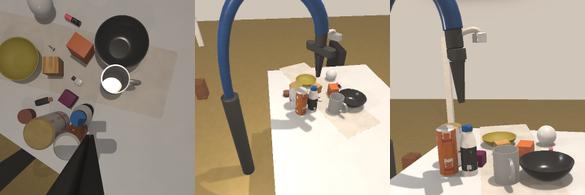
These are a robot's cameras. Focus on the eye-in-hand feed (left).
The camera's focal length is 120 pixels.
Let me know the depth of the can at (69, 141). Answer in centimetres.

21.9

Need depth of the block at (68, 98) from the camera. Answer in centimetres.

31.6

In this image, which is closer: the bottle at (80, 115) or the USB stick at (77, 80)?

bottle

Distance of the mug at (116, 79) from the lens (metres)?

0.347

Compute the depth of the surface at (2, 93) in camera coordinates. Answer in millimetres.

360

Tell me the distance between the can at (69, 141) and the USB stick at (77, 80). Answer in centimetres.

18.3

